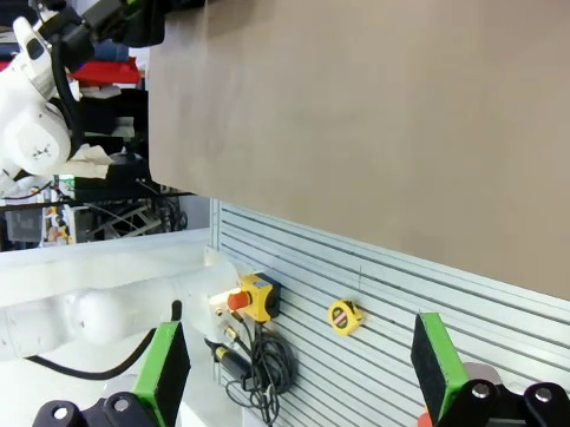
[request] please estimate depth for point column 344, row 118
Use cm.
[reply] Around 51.5cm.
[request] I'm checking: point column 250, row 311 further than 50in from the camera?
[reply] No.
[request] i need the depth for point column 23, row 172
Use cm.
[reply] Around 61.6cm.
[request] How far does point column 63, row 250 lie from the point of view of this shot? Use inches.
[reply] Around 76.2in.
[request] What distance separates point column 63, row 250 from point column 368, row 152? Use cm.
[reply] Around 189.5cm.
